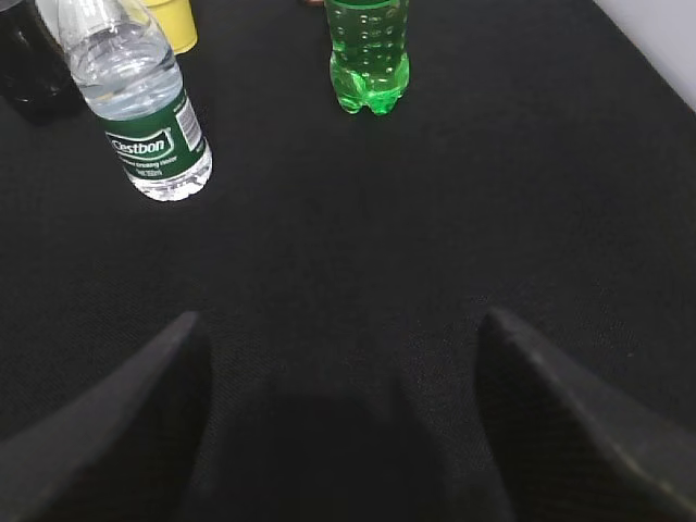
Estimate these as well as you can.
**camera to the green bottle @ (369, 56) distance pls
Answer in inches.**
approximately 14.8 in

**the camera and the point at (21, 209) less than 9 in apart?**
no

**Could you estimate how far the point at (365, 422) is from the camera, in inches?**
approximately 10.9 in

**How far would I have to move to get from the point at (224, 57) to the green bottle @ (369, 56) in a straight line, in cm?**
approximately 14.7 cm

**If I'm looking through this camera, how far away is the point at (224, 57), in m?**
approximately 0.456 m

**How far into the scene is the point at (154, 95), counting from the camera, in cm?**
approximately 30.8 cm

